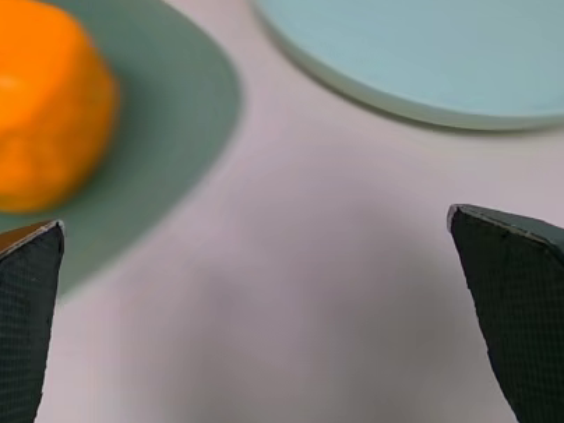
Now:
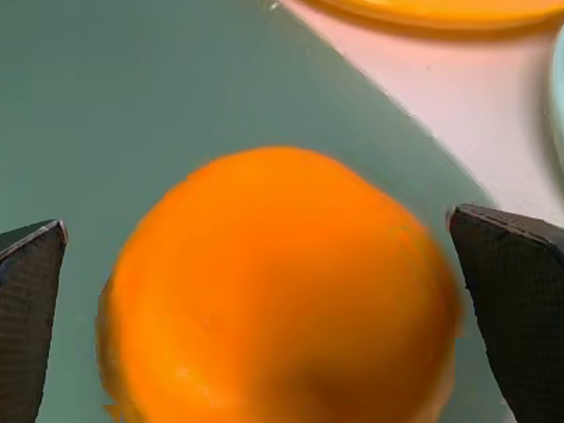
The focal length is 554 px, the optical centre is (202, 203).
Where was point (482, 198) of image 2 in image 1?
[205, 41]
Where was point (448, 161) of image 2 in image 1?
[183, 22]
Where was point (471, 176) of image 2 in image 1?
[199, 29]
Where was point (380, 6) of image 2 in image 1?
out of view
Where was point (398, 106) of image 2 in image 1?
out of view
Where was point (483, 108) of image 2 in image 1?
out of view
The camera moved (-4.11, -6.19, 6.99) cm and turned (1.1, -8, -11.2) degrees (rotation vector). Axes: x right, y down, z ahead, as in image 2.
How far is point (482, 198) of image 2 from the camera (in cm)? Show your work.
Match in image 1: (205, 41)
Lens distortion: small
With the camera's turn undone = (205, 41) rotated by (-1.1, 8, 11.2) degrees = (313, 61)
Disparity in x = 313 − 482 = -169 px
Pixels from centre = 313 − 202 = 111 px
Depth = (focal length × move right − pixels from centre × move ahead) ÷ disparity = (554 × (-4.11) − 111 × 6.99) ÷ (-169) = (-2276.94 − 775.89) ÷ (-169) = -3052.83 ÷ (-169) = 18.1 cm
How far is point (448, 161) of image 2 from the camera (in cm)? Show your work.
Match in image 1: (183, 22)
Lens distortion: small
With the camera's turn undone = (183, 22) rotated by (-1.1, 8, 11.2) degrees = (295, 39)
Disparity in x = 295 − 448 = -153 px
Pixels from centre = 295 − 202 = 93 px
Depth = (focal length × move right − pixels from centre × move ahead) ÷ disparity = (554 × (-4.11) − 93 × 6.99) ÷ (-153) = (-2276.94 − 650.07) ÷ (-153) = -2927.01 ÷ (-153) = 19.1 cm
